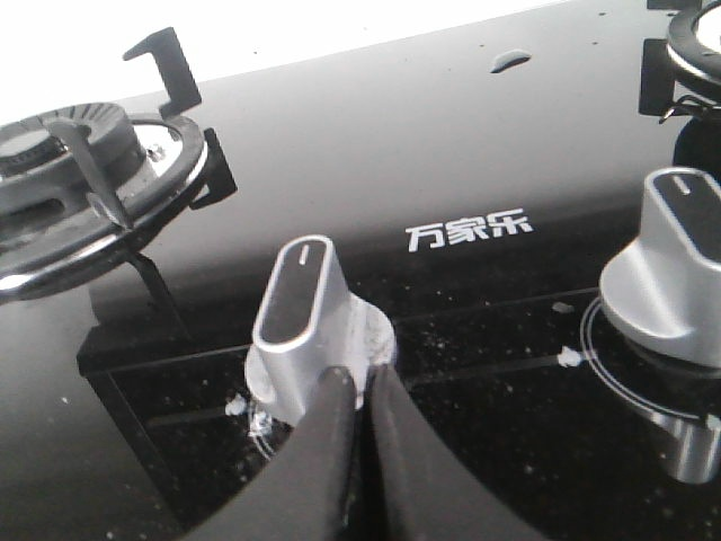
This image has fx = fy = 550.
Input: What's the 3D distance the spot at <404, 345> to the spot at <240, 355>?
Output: Roughly 57 mm.
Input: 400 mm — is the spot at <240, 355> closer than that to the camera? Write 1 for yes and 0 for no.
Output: 1
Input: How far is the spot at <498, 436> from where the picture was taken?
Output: Looks like 146 mm.
